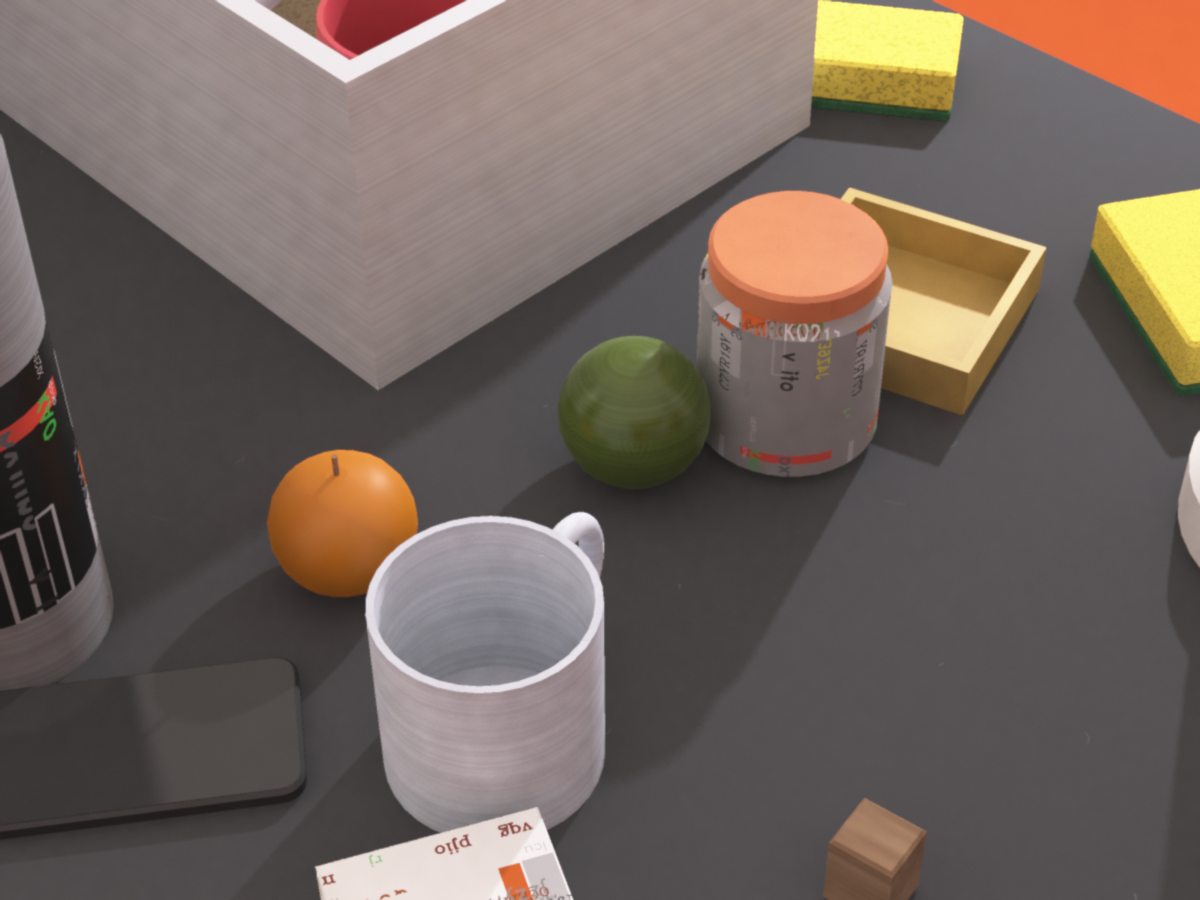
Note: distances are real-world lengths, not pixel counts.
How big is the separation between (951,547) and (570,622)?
0.617 ft

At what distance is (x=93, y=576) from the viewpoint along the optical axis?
872 millimetres

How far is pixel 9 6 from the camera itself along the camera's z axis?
109.3 centimetres

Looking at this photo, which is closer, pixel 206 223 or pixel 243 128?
pixel 243 128

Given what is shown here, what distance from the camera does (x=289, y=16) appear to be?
1171 mm

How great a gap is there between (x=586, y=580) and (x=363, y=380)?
0.24m

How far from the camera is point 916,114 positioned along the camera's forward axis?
3.785 ft

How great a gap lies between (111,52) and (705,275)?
1.053 feet

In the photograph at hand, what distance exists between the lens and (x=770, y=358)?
90.5 cm

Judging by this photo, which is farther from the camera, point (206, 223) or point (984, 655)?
point (206, 223)

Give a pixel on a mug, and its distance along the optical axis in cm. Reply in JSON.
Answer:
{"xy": [491, 634], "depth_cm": 86.1}

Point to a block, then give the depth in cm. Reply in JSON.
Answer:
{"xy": [874, 856], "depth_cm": 76.8}

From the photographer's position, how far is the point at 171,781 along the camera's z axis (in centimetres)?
82.9

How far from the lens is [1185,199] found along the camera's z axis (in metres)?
1.05

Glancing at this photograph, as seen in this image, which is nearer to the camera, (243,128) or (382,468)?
(382,468)

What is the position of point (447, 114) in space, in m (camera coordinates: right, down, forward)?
(-0.066, -0.146, 0.940)

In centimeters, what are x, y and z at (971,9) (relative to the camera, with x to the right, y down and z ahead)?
(50.5, -59.8, 292.8)

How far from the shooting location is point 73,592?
0.86 metres

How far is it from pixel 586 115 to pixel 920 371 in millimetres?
197
